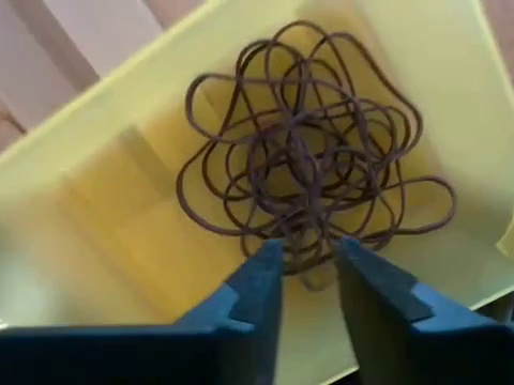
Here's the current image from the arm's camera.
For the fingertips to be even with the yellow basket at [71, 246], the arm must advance 6.0 centimeters.
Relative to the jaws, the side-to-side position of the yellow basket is 11.9 centimeters left.
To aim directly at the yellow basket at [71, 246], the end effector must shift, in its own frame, down.
